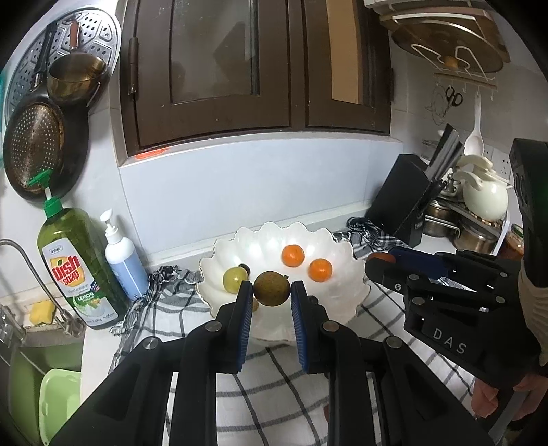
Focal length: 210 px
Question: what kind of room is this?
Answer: a kitchen

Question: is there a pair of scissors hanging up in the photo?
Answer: yes, there is

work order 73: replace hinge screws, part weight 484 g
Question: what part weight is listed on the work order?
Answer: the part weight listed is 484 g.

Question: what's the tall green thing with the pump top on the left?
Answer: it's a bottle of soap.

Question: how far away is pixel (247, 306) from the camera in this shot
(in m) Digits only.
Answer: 0.096

